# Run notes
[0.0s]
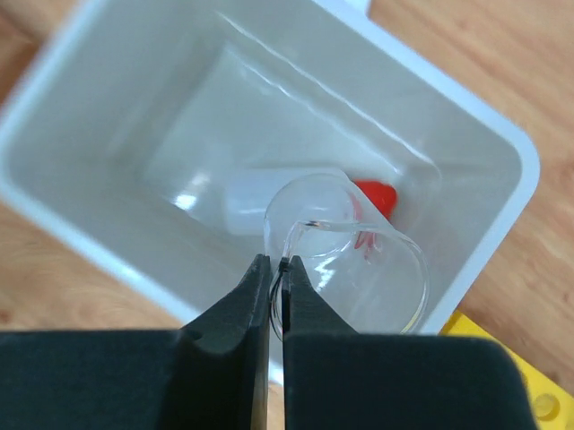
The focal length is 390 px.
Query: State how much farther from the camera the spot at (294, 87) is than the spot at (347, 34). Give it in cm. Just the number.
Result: 12
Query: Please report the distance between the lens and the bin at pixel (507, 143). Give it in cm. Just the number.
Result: 23
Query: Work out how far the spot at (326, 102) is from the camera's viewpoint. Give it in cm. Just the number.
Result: 35
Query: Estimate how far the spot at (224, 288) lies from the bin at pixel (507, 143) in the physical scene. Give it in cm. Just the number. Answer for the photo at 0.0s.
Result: 22
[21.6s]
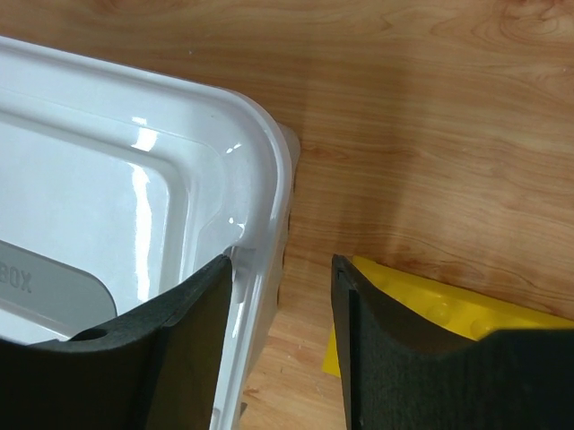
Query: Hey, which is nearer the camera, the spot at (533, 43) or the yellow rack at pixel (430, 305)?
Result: spot at (533, 43)
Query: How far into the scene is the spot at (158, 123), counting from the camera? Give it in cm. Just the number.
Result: 15
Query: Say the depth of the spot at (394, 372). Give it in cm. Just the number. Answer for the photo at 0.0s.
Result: 3
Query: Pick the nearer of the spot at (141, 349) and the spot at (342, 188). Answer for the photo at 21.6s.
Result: spot at (141, 349)
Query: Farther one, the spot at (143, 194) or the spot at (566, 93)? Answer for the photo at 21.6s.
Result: spot at (566, 93)
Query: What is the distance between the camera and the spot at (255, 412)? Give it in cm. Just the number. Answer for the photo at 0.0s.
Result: 7
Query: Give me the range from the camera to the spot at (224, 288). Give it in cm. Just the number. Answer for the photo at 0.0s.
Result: 29
